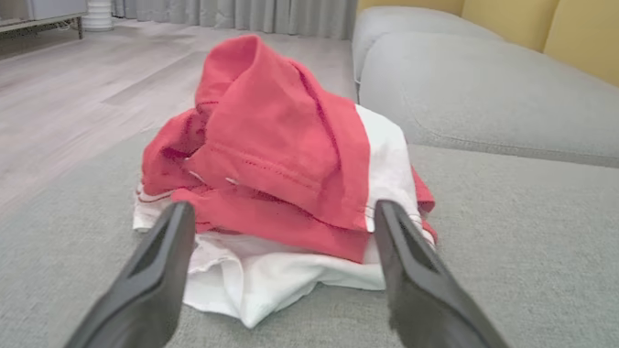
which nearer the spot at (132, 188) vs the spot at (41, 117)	the spot at (132, 188)
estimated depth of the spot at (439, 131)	711 millimeters
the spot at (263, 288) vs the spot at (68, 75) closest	the spot at (263, 288)
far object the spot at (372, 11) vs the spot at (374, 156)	the spot at (372, 11)
